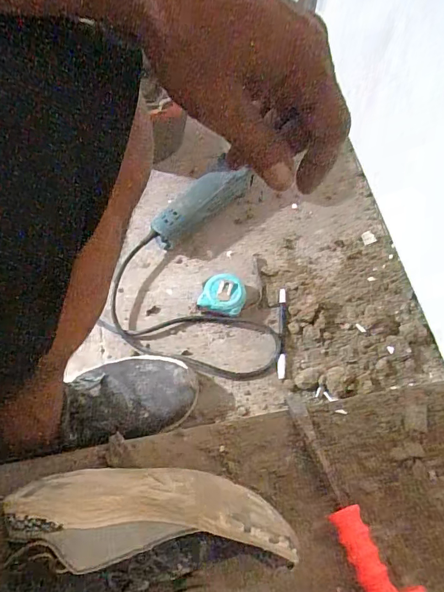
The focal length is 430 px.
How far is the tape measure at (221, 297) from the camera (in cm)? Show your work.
Edges: (197, 299), (246, 299)
Real size across the view ≈ 7.6 cm
Apparent size = 246 - 197 = 49 px
Distance = focal length · real size / apparent size = 430 · 7.6 / 49 = 66.7 cm
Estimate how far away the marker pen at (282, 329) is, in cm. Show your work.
Edges: (282, 288), (281, 381)
Real size across the view ≈ 14.2 cm
Apparent size = √((282 - 281)² + (381 - 288)²) = 93 px
Distance = focal length · real size / apparent size = 430 · 14.2 / 93 = 65.7 cm
